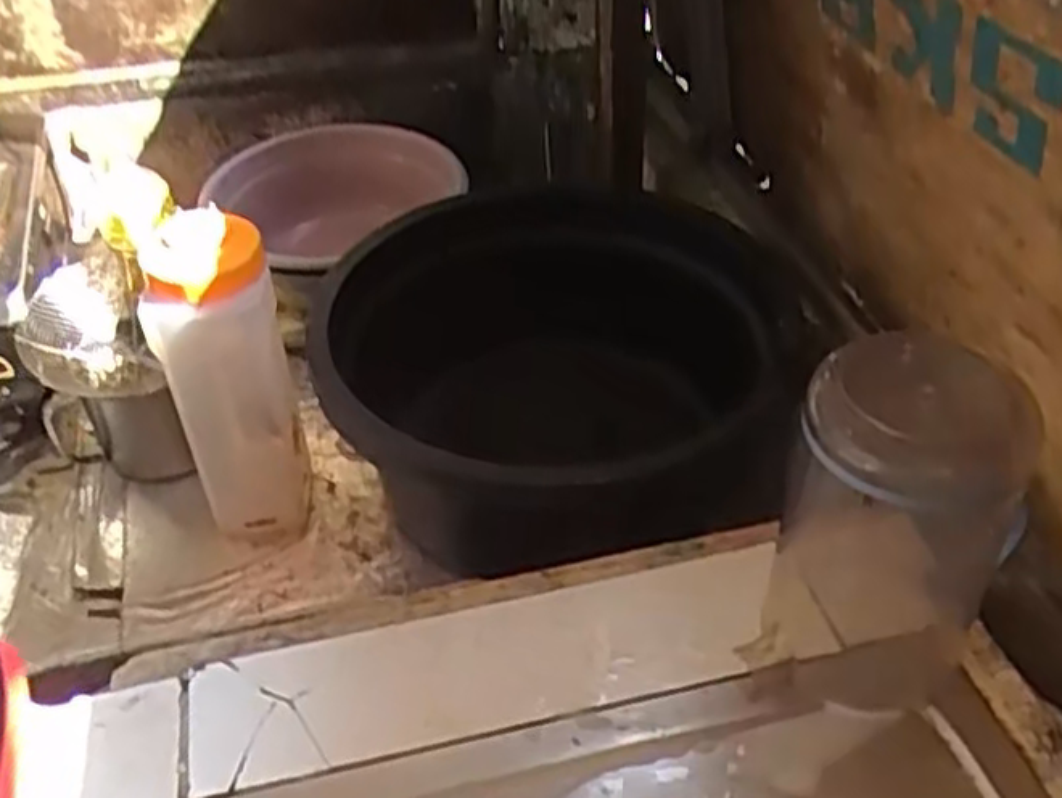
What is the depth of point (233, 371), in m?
0.86
